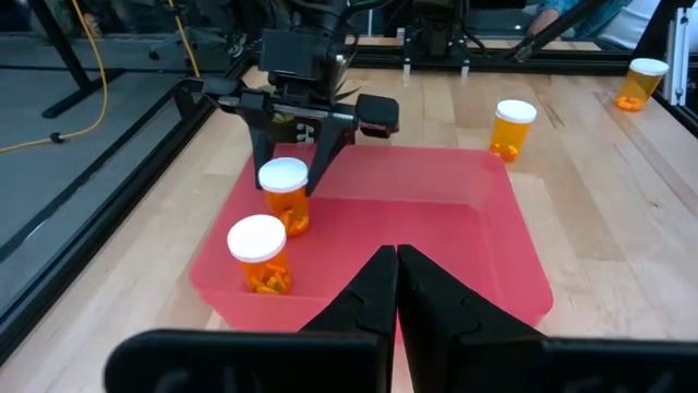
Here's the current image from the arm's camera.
need distance the spot at column 296, row 56 to the spot at column 148, row 83
Report lengths in cm. No need to be exact. Number only.
=> 242
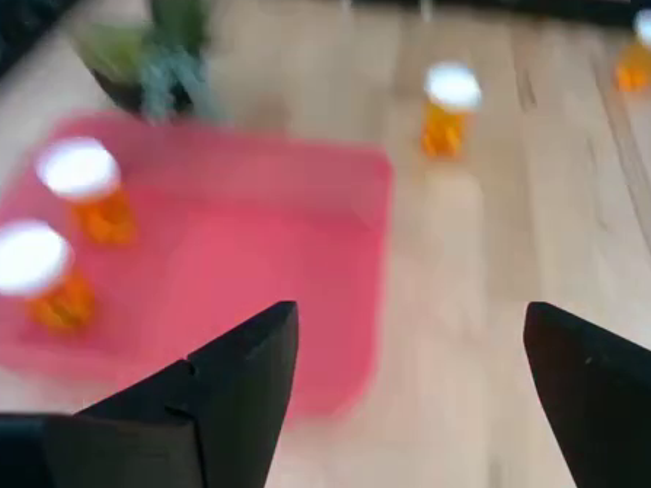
need distance the spot at column 638, row 354 to the spot at column 357, row 479
Report lengths in cm. No need to be exact. Number only.
=> 24
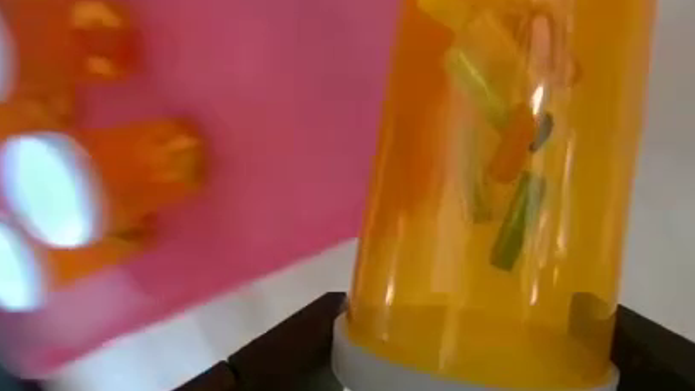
need distance the spot at column 333, row 38 to the spot at column 472, row 24
Report lengths in cm. No need to be exact. Number only.
=> 14
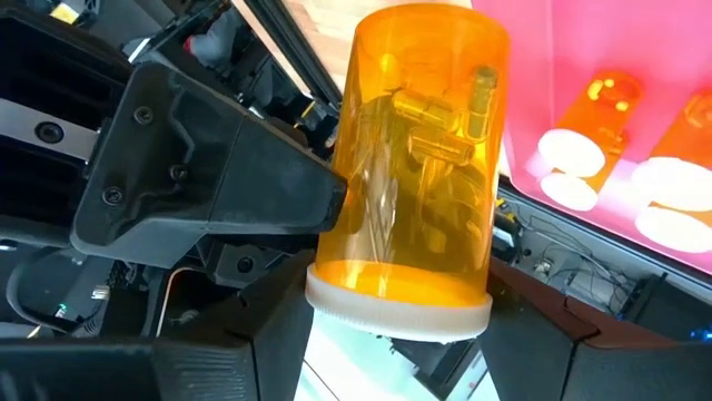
need distance the spot at column 435, row 318 to the spot at column 1, row 110
Report lengths in cm. No need to be exact. Number only.
=> 13
